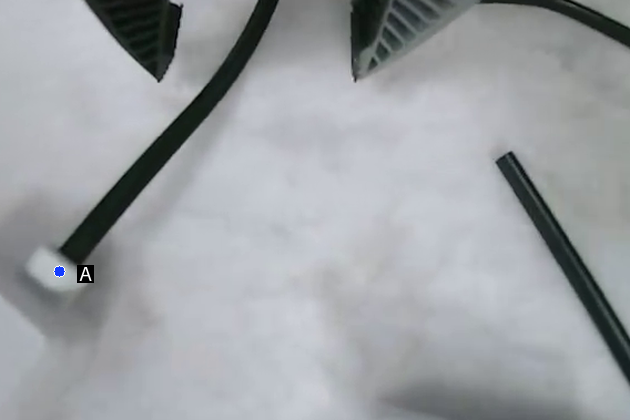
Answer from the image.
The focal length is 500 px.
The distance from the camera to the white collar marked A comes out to 3.9 inches.
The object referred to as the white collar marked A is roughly 0.5 inches long.
